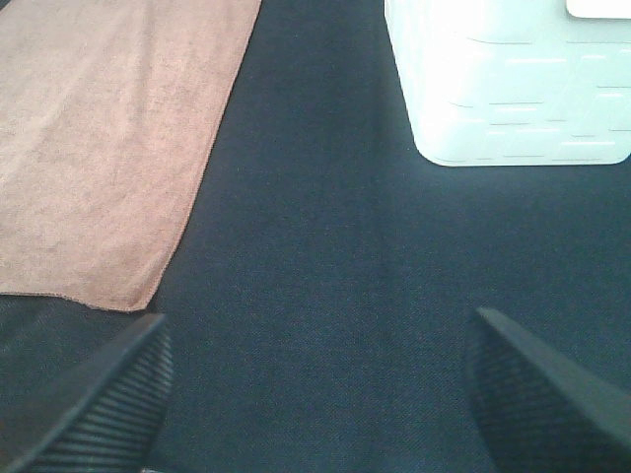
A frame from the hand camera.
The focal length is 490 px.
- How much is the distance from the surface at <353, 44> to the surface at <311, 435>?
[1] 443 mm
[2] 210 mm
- 1
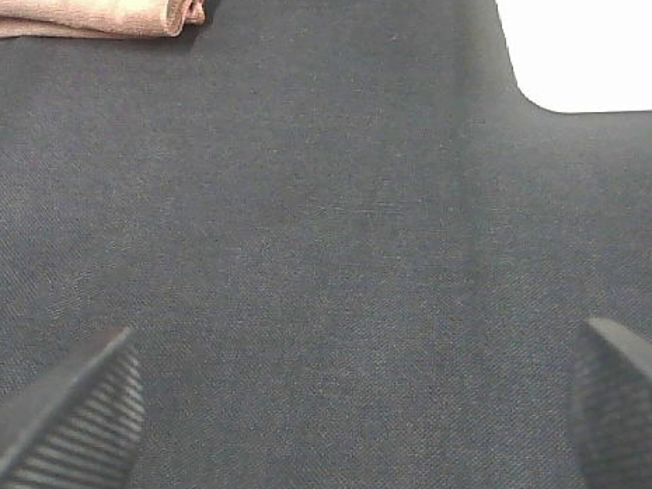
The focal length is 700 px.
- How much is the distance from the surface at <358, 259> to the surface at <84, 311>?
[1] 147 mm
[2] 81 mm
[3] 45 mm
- 1
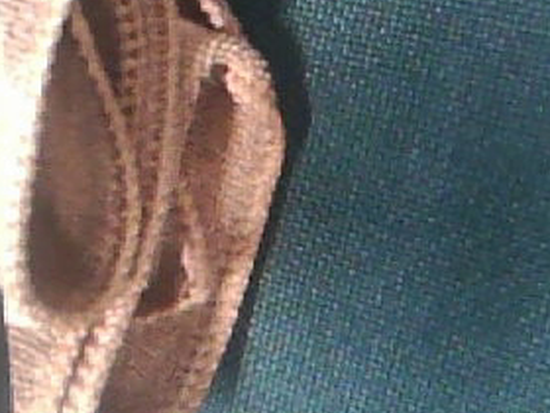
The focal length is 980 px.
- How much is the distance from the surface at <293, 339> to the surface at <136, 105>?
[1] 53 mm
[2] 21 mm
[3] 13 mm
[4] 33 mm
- 1
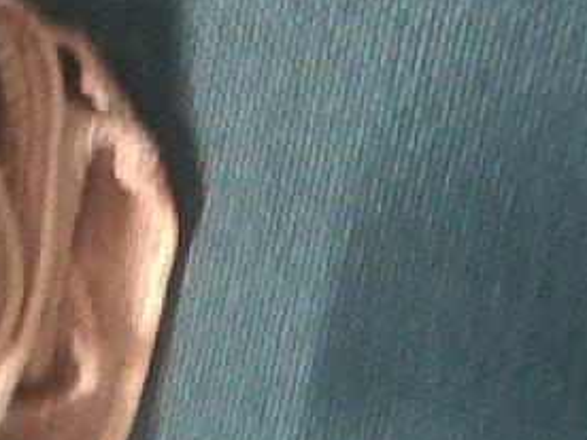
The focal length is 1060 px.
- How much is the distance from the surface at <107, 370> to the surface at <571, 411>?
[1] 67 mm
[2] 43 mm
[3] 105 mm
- 1
